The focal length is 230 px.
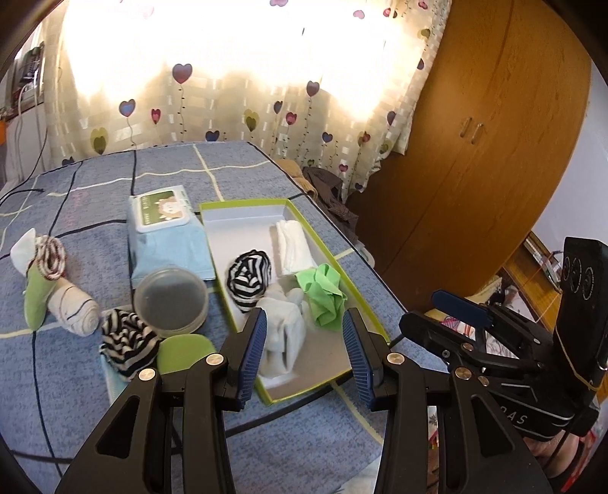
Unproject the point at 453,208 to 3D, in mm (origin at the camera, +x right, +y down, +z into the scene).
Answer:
(611, -188, 785)

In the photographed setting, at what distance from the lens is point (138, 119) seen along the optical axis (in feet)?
1.374

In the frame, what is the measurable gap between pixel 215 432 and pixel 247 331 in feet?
0.176

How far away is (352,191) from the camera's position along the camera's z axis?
109.9 cm

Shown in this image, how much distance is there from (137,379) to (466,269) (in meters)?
1.041

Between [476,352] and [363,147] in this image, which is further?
[363,147]

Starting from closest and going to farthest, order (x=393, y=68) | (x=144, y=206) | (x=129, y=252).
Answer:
(x=144, y=206)
(x=129, y=252)
(x=393, y=68)

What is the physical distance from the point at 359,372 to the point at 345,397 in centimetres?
16.8

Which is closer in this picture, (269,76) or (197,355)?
(197,355)

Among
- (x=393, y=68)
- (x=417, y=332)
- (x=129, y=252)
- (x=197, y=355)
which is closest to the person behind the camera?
(x=417, y=332)

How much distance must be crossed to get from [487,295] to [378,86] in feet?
3.231

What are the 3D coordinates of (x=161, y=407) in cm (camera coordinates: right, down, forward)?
(-4.7, 5.1, 5.5)

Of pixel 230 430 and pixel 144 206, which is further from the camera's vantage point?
pixel 144 206

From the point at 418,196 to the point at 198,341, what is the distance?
39.38 inches

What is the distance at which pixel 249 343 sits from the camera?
89 mm

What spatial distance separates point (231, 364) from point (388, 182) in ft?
3.563

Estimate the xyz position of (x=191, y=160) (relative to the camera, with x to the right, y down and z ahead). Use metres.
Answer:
(-0.260, -0.223, 0.475)

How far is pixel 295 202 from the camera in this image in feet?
1.452

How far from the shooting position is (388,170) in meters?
0.983

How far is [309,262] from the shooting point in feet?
1.031

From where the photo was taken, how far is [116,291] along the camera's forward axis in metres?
0.211

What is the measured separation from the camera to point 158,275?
0.188m

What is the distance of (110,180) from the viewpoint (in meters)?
0.342
